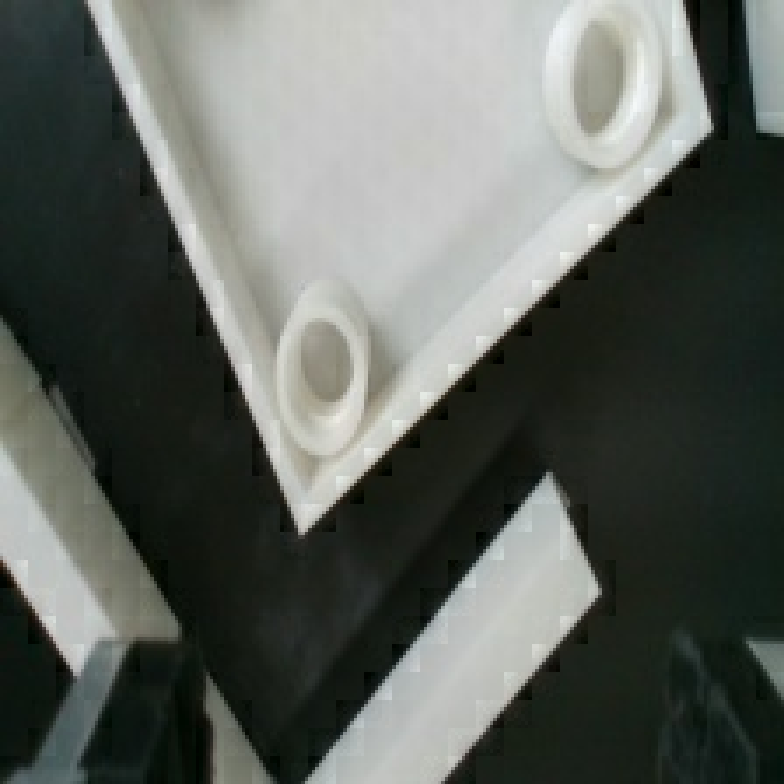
If y counts upward from the bottom of the image, does max(y of the round corner socket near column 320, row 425, y of the white bar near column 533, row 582) equal the y of the round corner socket? Format: JSON
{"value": "yes"}
To drag the round corner socket away from the white bar, should I pull it leftward in the picture? Format: JSON
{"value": "yes"}
Approaching the white bar to sweep it apart from the round corner socket: come at it from the left or right, in camera terms? Format: JSON
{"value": "left"}
